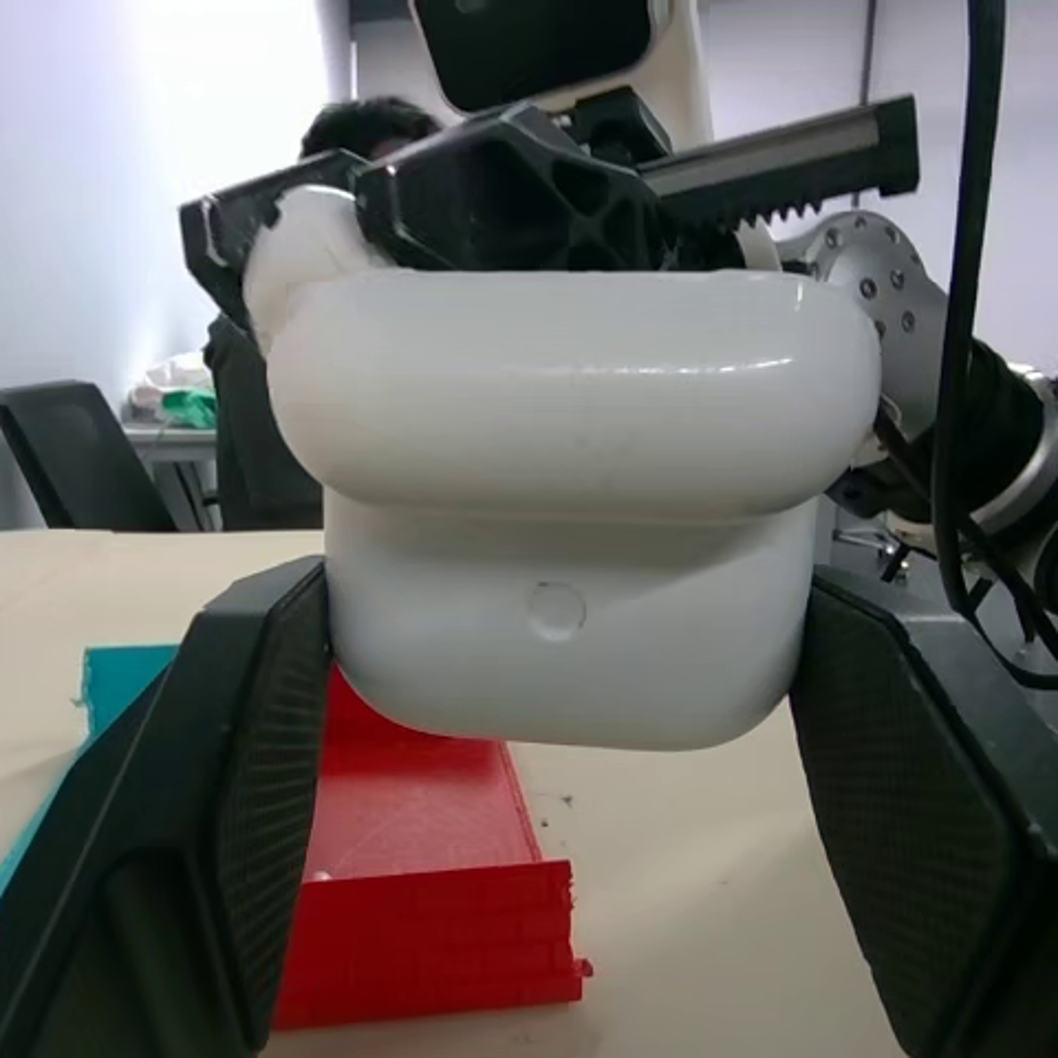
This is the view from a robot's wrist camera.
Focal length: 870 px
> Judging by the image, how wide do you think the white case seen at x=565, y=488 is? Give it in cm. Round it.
5 cm
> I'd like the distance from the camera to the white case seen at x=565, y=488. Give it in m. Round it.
0.08 m
